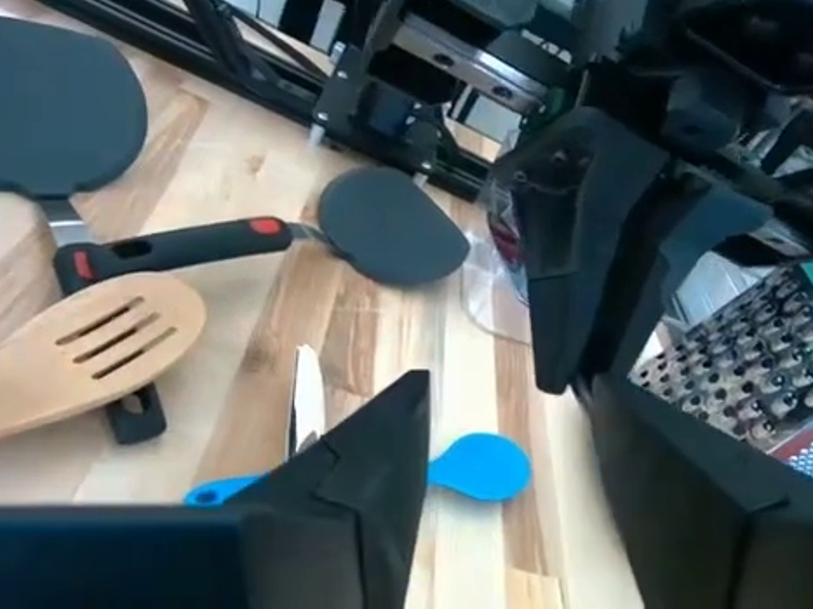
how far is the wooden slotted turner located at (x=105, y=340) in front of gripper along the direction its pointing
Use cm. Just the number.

15.1

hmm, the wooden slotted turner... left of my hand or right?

left

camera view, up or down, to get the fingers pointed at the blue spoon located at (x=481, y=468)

down

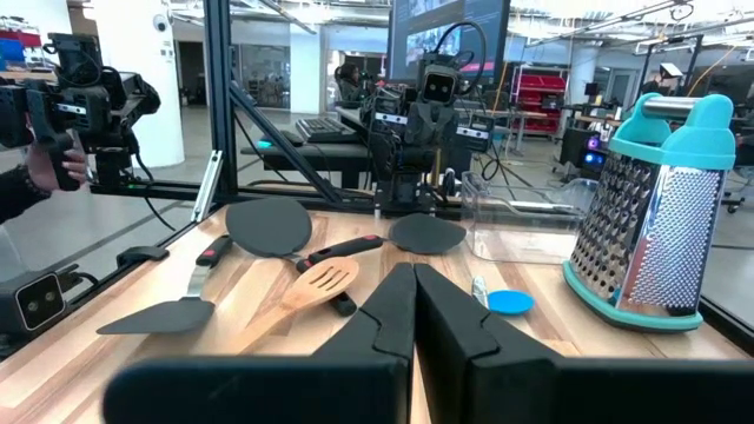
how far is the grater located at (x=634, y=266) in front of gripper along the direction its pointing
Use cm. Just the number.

27.5

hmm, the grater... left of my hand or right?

right

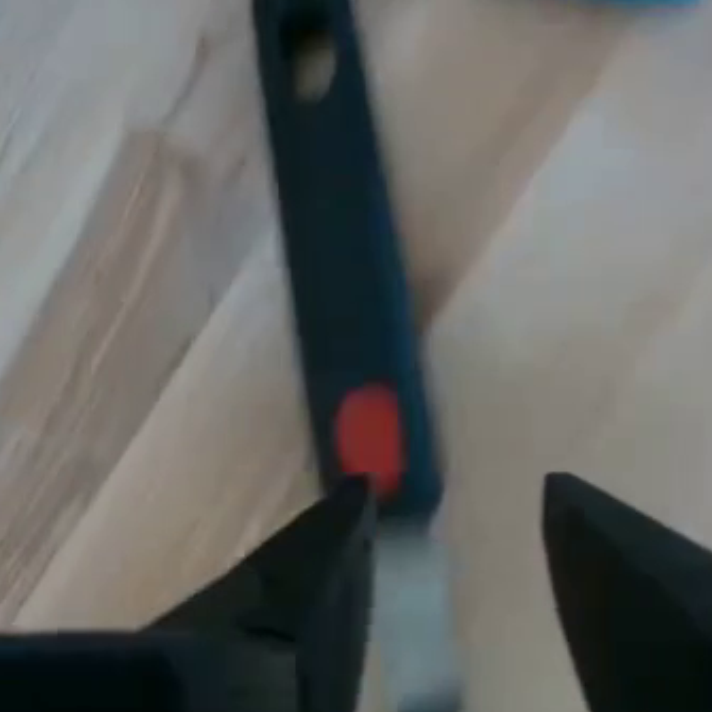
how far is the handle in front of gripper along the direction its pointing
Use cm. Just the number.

4.1

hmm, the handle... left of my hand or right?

left

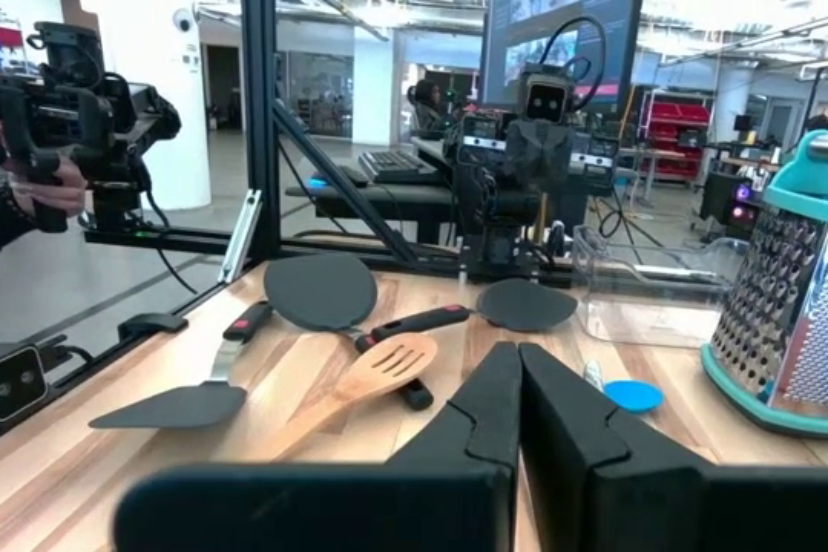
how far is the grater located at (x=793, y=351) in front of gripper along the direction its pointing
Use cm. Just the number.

27.7

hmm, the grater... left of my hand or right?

right

